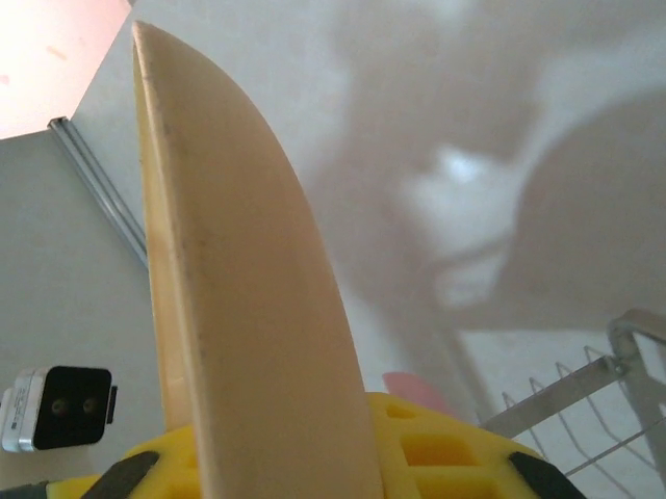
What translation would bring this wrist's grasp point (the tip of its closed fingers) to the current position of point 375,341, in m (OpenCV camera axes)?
(0.063, 0.098, 0.525)

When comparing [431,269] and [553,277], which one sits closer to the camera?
[553,277]

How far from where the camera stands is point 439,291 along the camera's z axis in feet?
1.69

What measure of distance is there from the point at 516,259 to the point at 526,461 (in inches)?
16.57

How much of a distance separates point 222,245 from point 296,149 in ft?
1.55

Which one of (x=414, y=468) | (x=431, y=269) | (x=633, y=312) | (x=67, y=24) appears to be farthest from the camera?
(x=67, y=24)

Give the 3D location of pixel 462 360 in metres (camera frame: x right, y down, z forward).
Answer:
(0.175, 0.145, 0.552)

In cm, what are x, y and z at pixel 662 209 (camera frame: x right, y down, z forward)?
(29.1, -3.8, 35.8)

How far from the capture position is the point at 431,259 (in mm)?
496

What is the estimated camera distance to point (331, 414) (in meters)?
0.06

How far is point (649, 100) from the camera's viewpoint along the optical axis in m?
0.33

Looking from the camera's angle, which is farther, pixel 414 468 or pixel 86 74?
pixel 86 74

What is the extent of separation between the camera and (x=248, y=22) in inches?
18.05

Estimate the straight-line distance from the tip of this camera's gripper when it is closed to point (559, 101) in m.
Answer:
0.37

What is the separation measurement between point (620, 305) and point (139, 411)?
795 millimetres

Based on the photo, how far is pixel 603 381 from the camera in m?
0.38

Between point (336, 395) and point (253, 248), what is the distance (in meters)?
0.03

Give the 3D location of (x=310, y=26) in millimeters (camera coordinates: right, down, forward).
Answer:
(-23, -237, 425)

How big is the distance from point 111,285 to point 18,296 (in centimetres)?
15.1

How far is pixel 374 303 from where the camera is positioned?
1.901ft

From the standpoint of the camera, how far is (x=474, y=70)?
1.225ft

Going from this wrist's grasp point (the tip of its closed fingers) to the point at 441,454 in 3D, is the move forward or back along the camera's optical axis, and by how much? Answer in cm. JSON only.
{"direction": "back", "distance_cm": 2.2}

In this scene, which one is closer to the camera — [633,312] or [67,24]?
[633,312]

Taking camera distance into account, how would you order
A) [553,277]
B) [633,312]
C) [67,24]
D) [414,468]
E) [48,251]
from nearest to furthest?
1. [414,468]
2. [633,312]
3. [553,277]
4. [48,251]
5. [67,24]

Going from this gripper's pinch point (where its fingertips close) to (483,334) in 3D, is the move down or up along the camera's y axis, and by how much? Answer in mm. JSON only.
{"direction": "down", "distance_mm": 67}

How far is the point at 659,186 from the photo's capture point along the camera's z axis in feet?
1.15

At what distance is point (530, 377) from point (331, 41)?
462 mm
